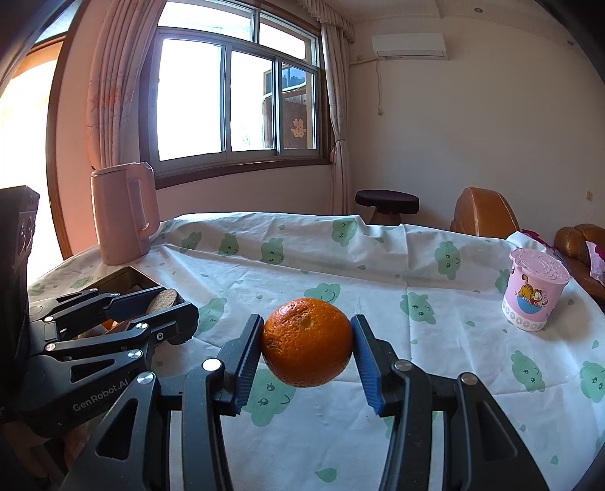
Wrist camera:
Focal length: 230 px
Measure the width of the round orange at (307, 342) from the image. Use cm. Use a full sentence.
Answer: The physical width of the round orange at (307, 342) comes out to 4.3 cm.
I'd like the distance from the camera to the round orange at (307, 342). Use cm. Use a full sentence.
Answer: The camera is separated from the round orange at (307, 342) by 9.5 cm.
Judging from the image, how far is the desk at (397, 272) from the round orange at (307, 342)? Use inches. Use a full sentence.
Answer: Taking depth into account, the desk at (397, 272) and the round orange at (307, 342) are 10.5 in apart.
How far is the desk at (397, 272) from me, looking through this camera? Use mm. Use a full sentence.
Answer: The camera sees the desk at (397, 272) at a depth of 325 mm.
